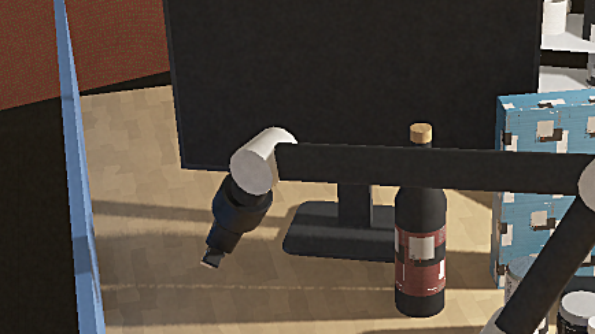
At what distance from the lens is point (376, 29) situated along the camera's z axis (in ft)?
5.666

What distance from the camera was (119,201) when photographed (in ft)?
6.723

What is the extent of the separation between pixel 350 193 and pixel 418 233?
0.285 meters

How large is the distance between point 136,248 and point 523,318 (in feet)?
2.638

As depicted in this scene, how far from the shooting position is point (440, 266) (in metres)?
1.660

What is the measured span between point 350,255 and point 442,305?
20.3cm

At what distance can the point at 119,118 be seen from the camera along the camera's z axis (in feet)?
7.734

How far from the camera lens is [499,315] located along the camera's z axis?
4.397 feet

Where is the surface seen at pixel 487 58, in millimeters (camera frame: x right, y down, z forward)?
(287, -165, 1708)

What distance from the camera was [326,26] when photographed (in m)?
1.743

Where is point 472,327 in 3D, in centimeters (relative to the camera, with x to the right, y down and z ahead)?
(25.9, 23.9, 166.2)

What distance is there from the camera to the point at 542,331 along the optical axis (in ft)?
5.245

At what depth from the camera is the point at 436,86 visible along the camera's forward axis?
1749mm

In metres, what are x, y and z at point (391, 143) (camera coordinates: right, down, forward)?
(0.151, -0.039, 1.813)

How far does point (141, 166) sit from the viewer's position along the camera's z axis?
85.27 inches
